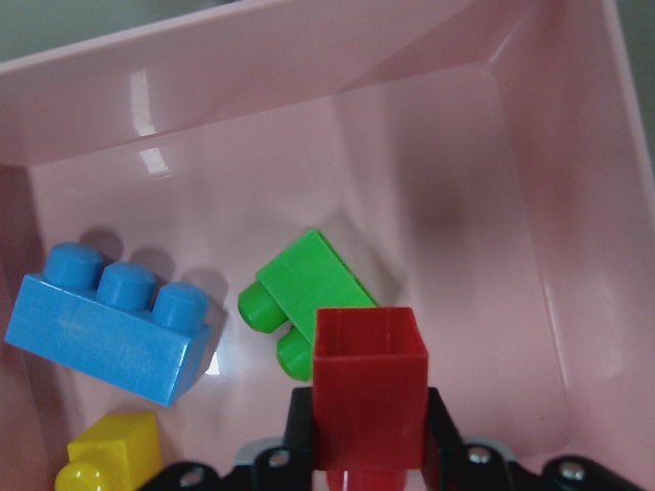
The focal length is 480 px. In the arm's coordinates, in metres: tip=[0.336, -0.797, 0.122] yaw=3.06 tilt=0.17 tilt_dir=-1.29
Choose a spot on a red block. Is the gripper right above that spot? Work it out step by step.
Red block: at (369, 393)
Spot straight below the gripper: (364, 416)
Offset right in the picture ≈ 0.002 m
Offset up in the picture ≈ 0.015 m
Picture right, in the arm's axes = (cos(yaw), sin(yaw)) = (cos(3.06), sin(3.06)) = (-0.997, 0.082)
Picture up, in the arm's axes = (-sin(yaw), cos(yaw)) = (-0.082, -0.997)
Move = offset right * picture right + offset up * picture up = 0.002 * (-0.997, 0.082) + 0.015 * (-0.082, -0.997) = (-0.003, -0.015) m
Goal = tip + move = (0.336, -0.797) + (-0.003, -0.015) = (0.333, -0.812) m
Length of the move = sqrt((-0.003)^2 + (-0.015)^2) = 0.015 m
Lined up (within 0.02 m)? 0.015 < 0.02, so yes
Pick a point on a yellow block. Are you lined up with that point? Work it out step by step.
Yellow block: at (115, 455)
Spot straight below the gripper: (364, 416)
Offset right in the picture ≈ -0.124 m
Offset up in the picture ≈ -0.041 m
Picture right, in the arm's axes = (cos(yaw), sin(yaw)) = (cos(3.06), sin(3.06)) = (-0.997, 0.082)
Picture up, in the arm's axes = (-sin(yaw), cos(yaw)) = (-0.082, -0.997)
Move = offset right * picture right + offset up * picture up = -0.124 * (-0.997, 0.082) + (-0.041) * (-0.082, -0.997) = (0.127, 0.031) m
Goal = tip + move = (0.336, -0.797) + (0.127, 0.031) = (0.463, -0.766) m
Length of the move = sqrt(0.127^2 + 0.031^2) = 0.131 m
Lined up (within 0.02 m)? 0.131 >= 0.02, so no
